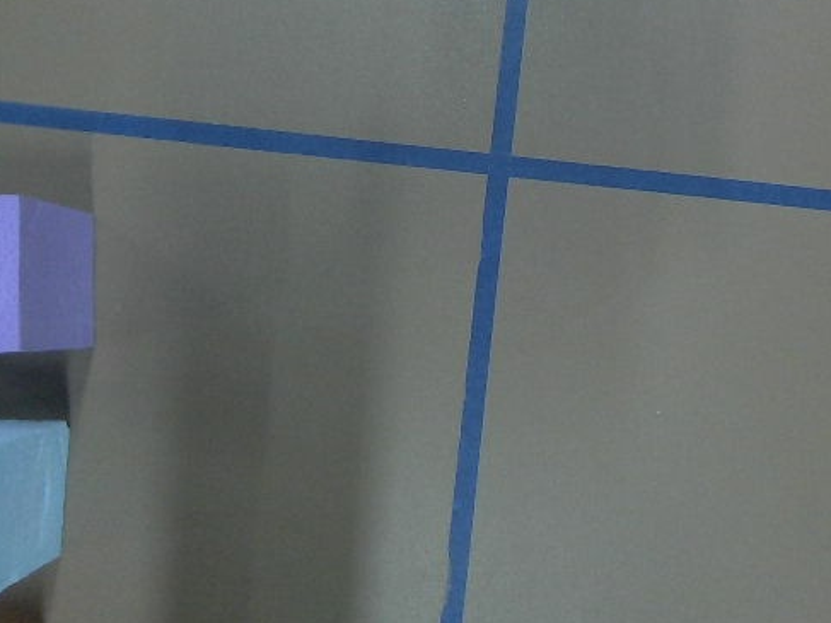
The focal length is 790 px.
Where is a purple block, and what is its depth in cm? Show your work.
Position in the image: (21, 270)
Edge pixels: (27, 197), (27, 350)
Size in pixels = 350 − 197 = 153 px
Actual size ≈ 6.0 cm
Depth = focal length × actual size ÷ size in pixels = 790 × 6.0 ÷ 153 = 31.0 cm
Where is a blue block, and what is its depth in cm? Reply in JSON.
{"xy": [9, 509], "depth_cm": 31.3}
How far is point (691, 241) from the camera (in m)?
0.378
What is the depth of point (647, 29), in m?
0.383
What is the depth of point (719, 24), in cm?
38.5
